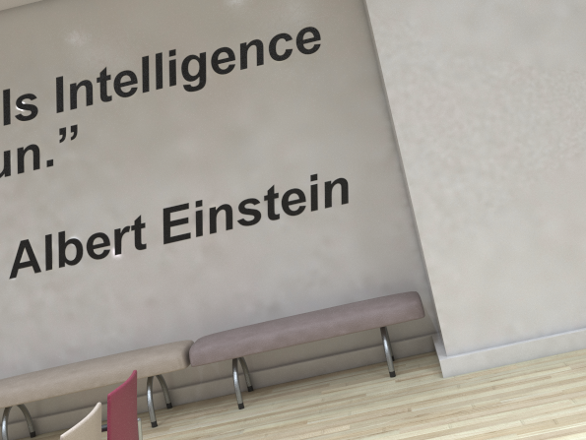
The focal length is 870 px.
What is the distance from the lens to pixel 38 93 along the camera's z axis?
7.30 meters

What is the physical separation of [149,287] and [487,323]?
2.80m

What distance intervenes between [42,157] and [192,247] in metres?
1.47

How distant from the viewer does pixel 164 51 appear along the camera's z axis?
23.5 feet

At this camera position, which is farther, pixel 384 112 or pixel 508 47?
pixel 384 112

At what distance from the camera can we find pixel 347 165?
7.10 metres

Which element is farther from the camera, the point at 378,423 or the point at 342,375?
the point at 342,375

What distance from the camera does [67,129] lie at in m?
7.30

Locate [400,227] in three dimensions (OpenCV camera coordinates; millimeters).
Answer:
(874, 63, 7098)

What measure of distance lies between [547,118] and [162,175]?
3.12 m

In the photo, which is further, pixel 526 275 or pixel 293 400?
pixel 293 400

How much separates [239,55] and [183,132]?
78cm

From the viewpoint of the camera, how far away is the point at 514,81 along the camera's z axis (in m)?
6.09

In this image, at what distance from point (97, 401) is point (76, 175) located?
1.89 meters

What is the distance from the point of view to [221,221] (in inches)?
285

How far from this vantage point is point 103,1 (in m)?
7.19

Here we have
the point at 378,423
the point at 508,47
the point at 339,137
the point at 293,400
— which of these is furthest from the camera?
the point at 339,137

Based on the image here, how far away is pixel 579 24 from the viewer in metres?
6.02

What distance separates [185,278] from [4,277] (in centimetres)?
154

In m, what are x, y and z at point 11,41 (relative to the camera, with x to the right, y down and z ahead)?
(-2.35, -1.49, 7.28)

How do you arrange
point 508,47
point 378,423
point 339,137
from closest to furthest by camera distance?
point 378,423, point 508,47, point 339,137

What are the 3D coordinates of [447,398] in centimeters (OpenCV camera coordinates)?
(101, 116, 576)

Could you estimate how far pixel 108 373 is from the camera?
22.4 feet
